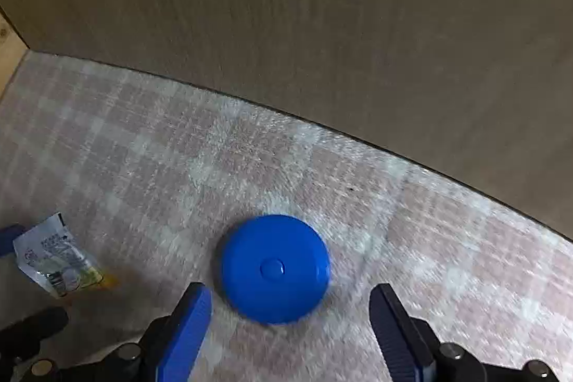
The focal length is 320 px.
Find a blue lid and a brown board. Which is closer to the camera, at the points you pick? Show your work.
Blue lid: at (275, 260), depth ≈ 13.6 cm
Brown board: at (500, 23), depth ≈ 5.4 cm
Depths: 5.4 < 13.6
Answer: brown board
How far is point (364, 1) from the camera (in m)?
0.07
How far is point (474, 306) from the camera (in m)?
0.12
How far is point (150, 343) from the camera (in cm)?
8.1
